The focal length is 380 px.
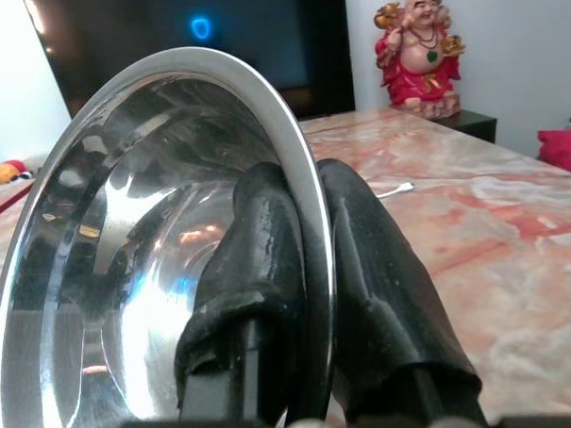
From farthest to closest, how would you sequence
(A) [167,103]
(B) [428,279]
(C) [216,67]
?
(A) [167,103]
(C) [216,67]
(B) [428,279]

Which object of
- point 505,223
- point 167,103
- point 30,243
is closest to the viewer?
point 167,103

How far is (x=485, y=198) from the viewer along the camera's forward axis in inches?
18.16

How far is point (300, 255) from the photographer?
6.4cm

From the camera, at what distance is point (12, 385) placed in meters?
0.149

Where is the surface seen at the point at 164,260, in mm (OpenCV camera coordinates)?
(-51, 20, 162)

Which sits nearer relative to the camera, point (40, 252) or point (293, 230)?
point (293, 230)

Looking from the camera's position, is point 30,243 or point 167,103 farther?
point 30,243

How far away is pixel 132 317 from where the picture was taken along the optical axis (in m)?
0.164

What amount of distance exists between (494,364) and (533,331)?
0.149 ft

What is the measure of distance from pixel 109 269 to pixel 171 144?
0.207 feet

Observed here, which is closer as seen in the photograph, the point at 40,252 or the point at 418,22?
the point at 40,252

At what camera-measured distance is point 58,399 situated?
0.498ft

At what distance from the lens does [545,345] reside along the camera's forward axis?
10.01 inches

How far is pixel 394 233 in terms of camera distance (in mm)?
67

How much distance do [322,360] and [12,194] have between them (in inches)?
40.68

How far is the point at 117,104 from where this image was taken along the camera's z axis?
0.432 feet

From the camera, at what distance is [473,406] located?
63 mm

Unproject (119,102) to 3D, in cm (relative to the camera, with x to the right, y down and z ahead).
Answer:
(-5.7, -3.8, 13.1)

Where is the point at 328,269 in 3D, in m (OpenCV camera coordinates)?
(0.007, 0.009, 0.064)

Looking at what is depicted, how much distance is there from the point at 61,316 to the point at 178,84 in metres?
0.114

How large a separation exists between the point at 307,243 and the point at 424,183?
505 millimetres
